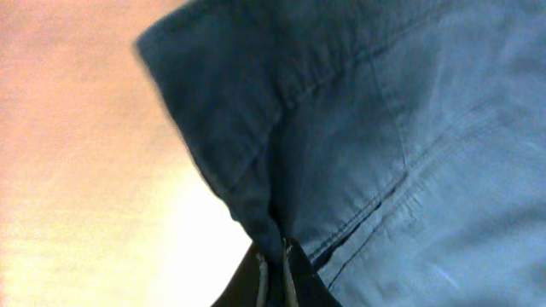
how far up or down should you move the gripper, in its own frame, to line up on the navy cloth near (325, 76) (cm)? 4.2 up
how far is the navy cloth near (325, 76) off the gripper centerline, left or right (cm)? 3.0 to the right
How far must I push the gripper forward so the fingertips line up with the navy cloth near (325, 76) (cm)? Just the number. 9.3
